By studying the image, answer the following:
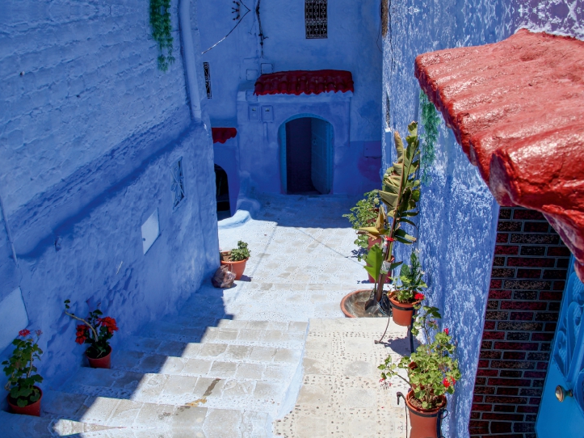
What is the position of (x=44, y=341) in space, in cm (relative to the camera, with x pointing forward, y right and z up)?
(483, -219, -109)

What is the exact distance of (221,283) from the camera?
9.84 metres

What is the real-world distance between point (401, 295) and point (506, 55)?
141 inches

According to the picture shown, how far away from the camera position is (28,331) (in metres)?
4.35

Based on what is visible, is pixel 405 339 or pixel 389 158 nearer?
pixel 405 339

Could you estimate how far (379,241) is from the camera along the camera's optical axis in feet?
31.6

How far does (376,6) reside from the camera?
13571 millimetres

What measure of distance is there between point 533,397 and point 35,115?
14.9 feet

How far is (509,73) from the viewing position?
2.59 m

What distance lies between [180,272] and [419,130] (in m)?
4.28

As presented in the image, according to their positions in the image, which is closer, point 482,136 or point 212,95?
point 482,136

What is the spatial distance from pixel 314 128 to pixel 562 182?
47.0 ft

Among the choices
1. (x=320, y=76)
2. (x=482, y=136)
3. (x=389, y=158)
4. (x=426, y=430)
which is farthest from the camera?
(x=320, y=76)

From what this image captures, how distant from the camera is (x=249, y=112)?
14495 mm

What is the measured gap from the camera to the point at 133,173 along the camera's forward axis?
22.2 ft

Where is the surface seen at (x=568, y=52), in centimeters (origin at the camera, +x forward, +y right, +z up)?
(247, 123, 74)

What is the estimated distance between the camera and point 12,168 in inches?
177

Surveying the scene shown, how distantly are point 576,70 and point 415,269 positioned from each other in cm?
406

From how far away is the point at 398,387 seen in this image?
5.16m

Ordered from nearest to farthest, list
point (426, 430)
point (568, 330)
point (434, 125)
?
point (568, 330) → point (426, 430) → point (434, 125)

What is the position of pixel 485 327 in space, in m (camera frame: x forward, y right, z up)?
(3.52, 1.23, -0.69)

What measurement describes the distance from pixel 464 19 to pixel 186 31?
5.32 m

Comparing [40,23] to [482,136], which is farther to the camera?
[40,23]
